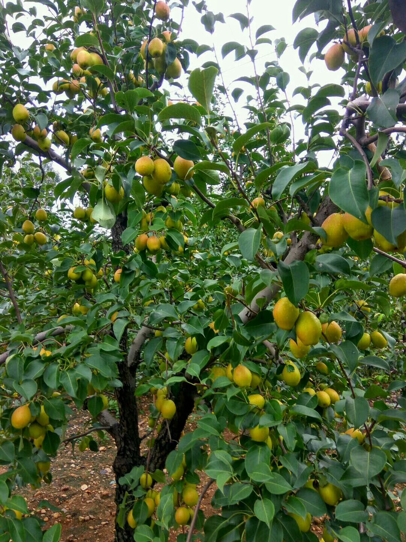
1. I'd like to know the width of the green leaf located at [350, 189]. Report lengths in millimeters. No need to be exact. Tell me briefly.
My estimate is 66 mm.
2. Can I get the width of the pear fruit cluster located at [160, 57]? Report lengths in millimeters. No need to be exact. Tell me briefly.
Around 141 mm, I'd say.
3. farther from camera: the pear fruit cluster located at [160, 57] or the tree branch located at [289, 259]? Tell me briefly.
The pear fruit cluster sits farther back.
4. Of the two, the yellow pear located at [334, 230] and the tree trunk located at [173, 427], which is closest to the camera? Tell me briefly.
The yellow pear sits closer.
5. What distance separates the green leaf located at [350, 189] from the camera? Report lengths in millimeters. No need to be exact. Tell me briefly.
It's roughly 798 mm from the lens.
